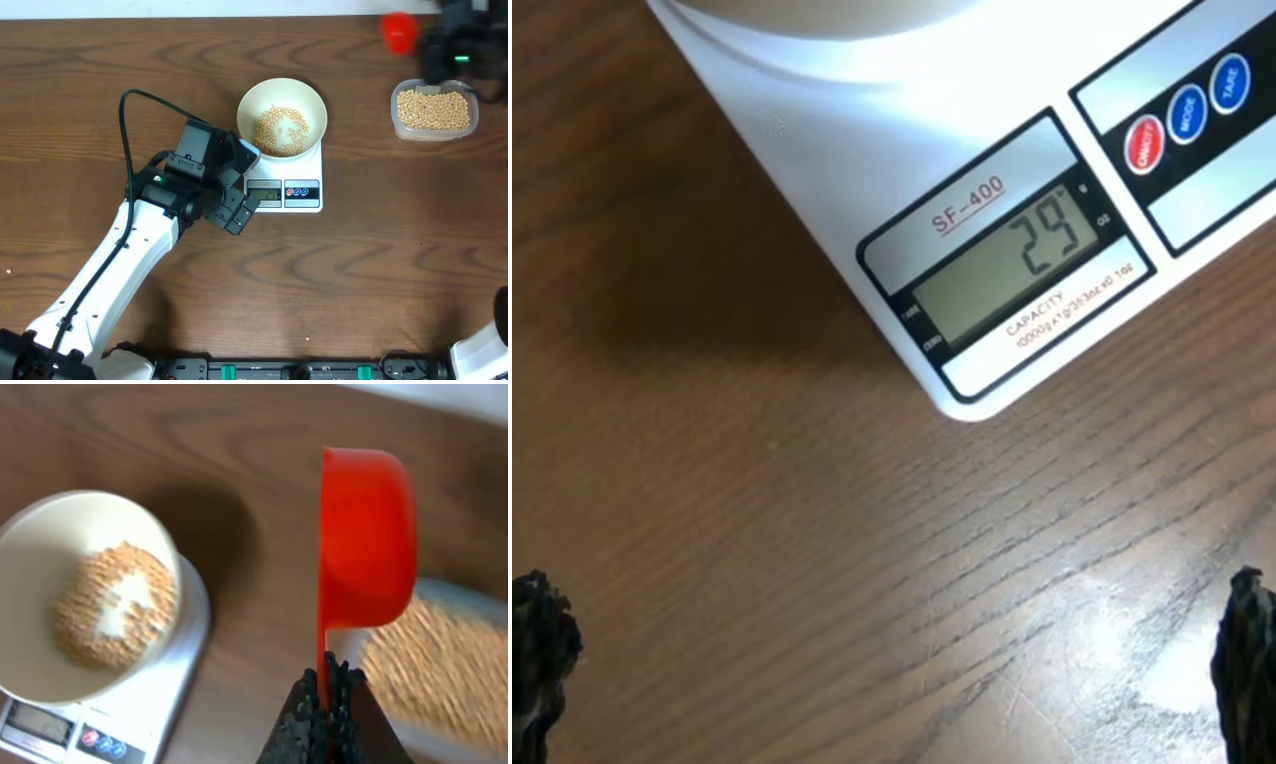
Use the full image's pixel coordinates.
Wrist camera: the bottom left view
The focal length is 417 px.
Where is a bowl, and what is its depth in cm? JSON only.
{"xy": [75, 593], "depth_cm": 38.0}
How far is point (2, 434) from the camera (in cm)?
48.2
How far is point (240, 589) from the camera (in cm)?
41.3
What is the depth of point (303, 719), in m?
0.079
